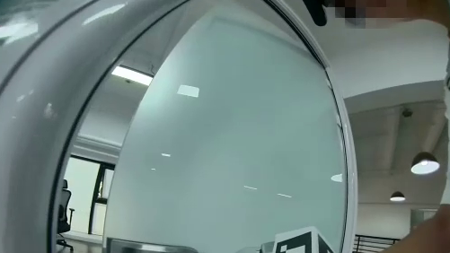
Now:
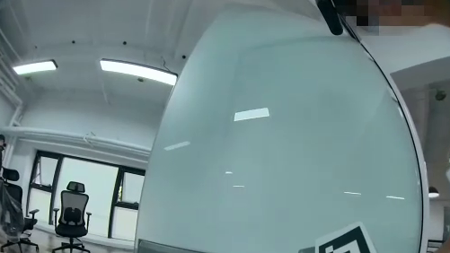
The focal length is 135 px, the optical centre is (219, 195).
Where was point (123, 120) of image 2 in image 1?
[108, 117]
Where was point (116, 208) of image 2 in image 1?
[96, 204]
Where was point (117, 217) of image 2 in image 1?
[97, 213]
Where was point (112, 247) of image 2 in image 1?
[92, 242]
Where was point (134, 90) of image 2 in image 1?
[120, 90]
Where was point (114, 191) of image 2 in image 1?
[95, 187]
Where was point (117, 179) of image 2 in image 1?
[98, 176]
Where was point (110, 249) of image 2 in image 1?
[90, 245]
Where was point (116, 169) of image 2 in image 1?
[98, 165]
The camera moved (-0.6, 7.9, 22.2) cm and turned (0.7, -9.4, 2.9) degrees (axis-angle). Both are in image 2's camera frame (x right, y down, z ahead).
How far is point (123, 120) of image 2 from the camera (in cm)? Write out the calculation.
Same point in image 1: (108, 117)
Lens distortion: too large to triangulate
Depth by eye ≈ 215.8 cm
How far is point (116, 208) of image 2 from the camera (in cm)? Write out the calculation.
Same point in image 1: (96, 204)
Lens distortion: too large to triangulate
Depth by eye ≈ 236.6 cm
